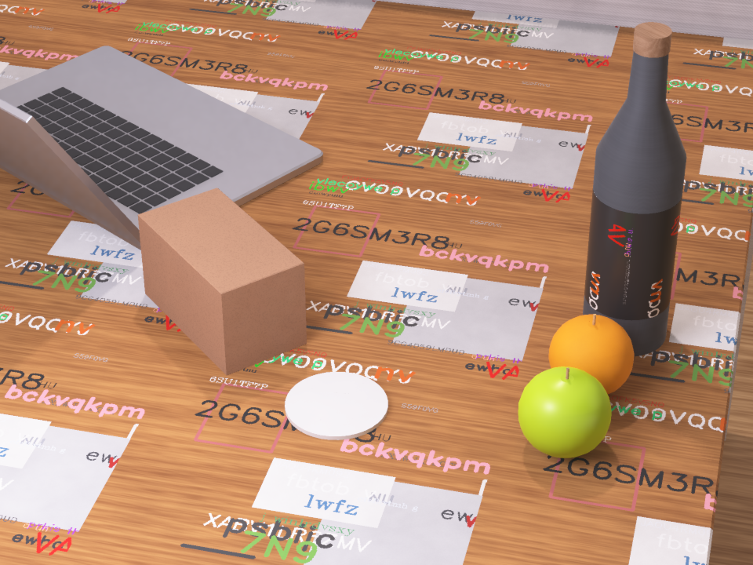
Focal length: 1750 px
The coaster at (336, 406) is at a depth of 148 cm.
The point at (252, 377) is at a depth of 152 cm.
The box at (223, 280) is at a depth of 149 cm.
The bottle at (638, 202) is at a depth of 146 cm.
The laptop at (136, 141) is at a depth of 183 cm.
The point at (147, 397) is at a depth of 150 cm.
